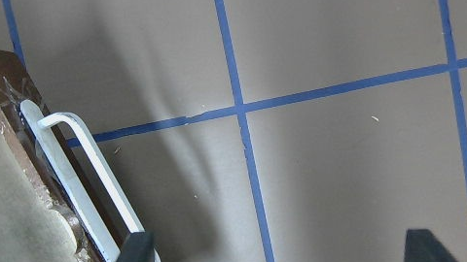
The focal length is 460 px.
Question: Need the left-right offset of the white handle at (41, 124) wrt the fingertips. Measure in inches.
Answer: left by 7.3 in

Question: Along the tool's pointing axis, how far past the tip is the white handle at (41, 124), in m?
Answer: around 0.214 m

